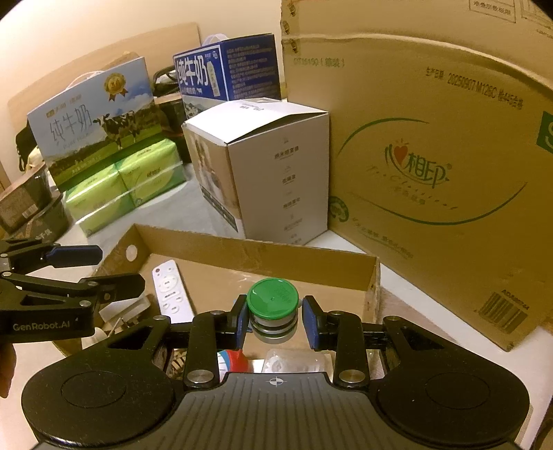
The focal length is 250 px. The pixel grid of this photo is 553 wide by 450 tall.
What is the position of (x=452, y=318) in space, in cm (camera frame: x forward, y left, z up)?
(25.5, -21.7, -9.7)

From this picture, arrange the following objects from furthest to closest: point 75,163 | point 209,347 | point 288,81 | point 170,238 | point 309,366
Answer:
point 75,163
point 170,238
point 288,81
point 309,366
point 209,347

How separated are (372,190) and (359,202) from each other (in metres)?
0.031

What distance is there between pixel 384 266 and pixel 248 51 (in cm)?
35.4

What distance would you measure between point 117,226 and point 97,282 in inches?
15.24

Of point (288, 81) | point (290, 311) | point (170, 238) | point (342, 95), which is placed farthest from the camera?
point (170, 238)

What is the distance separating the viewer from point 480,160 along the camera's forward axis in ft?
0.514

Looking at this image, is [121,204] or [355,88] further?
[121,204]

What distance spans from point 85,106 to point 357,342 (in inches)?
22.66

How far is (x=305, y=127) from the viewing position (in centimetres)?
26.1

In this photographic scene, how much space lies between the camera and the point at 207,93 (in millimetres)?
365

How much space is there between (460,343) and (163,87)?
1.545 m

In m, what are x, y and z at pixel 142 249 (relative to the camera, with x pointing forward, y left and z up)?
(0.366, 0.208, -0.015)

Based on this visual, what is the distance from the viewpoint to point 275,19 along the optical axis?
848 millimetres

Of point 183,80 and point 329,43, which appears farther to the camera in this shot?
point 183,80

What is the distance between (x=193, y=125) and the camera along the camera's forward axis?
0.917ft

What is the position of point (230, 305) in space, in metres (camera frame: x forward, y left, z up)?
(0.310, 0.057, -0.080)

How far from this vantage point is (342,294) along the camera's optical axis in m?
0.302

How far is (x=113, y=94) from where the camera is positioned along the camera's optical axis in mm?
383

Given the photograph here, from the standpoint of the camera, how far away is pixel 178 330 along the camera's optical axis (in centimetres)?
8.8

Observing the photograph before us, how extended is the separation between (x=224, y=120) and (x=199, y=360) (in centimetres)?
25.8

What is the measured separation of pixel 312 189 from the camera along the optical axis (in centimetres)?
32.0

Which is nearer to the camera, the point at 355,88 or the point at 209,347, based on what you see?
the point at 209,347
